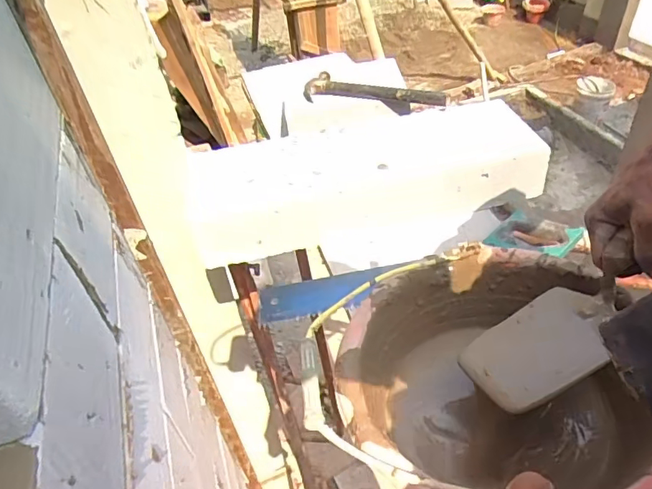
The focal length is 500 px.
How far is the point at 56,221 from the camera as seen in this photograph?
2.031ft

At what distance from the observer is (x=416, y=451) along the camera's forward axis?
0.457 metres

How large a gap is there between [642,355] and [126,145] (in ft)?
2.947

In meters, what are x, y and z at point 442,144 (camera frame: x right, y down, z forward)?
(0.193, -0.165, 0.803)

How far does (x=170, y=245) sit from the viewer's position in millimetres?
1108

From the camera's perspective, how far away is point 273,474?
5.559 feet

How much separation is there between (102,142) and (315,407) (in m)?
0.631

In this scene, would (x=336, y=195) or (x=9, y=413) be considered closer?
(x=9, y=413)

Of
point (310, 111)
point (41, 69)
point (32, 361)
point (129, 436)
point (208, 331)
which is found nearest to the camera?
point (32, 361)

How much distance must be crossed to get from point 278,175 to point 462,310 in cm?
37.8

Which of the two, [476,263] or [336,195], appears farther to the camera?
[336,195]

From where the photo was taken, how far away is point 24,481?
1.300 ft

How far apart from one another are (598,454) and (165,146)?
83.4cm

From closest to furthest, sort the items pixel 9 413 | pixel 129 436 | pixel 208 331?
pixel 9 413 < pixel 129 436 < pixel 208 331

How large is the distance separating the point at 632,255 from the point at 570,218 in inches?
98.68

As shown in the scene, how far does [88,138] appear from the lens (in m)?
0.810

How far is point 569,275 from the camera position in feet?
1.547

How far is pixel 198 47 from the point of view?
252.5cm

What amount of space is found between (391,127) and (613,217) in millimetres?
509

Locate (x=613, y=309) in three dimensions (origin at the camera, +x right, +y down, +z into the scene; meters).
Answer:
(0.252, 0.057, 0.414)

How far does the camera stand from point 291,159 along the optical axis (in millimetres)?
806

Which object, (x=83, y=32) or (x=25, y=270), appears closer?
(x=25, y=270)

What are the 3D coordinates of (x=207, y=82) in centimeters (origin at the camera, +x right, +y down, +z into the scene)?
(-59.1, -82.1, 260.3)
